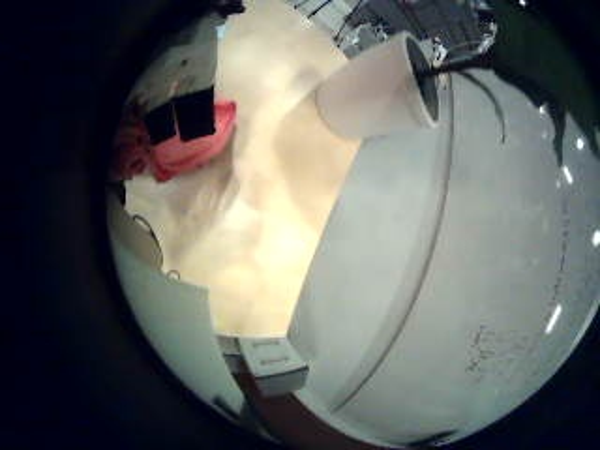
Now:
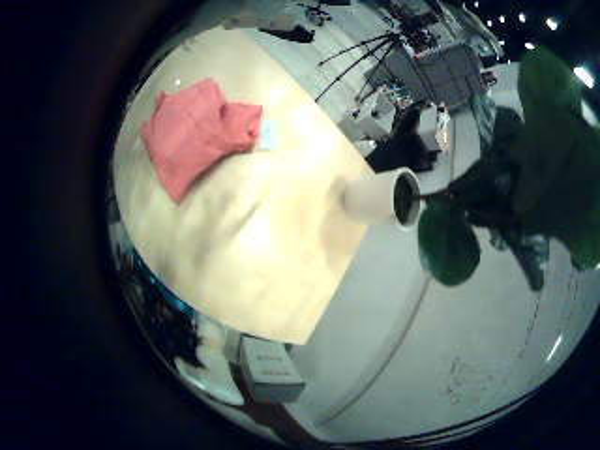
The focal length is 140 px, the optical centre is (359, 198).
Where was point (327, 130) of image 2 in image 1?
[293, 20]
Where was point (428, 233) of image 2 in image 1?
moved
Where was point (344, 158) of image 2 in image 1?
[316, 48]
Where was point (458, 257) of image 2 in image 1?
moved
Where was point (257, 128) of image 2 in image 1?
out of view
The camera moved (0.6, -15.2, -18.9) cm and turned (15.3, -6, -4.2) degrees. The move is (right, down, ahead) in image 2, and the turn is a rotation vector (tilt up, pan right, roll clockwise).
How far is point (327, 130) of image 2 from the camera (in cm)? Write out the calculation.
In image 1: (293, 20)
Lens distortion: too large to triangulate
Depth by eye ≈ 46.6 cm
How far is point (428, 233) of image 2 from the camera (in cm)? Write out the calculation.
In image 1: it moved, so can't triangulate
Depth by eye ≈ 17.6 cm
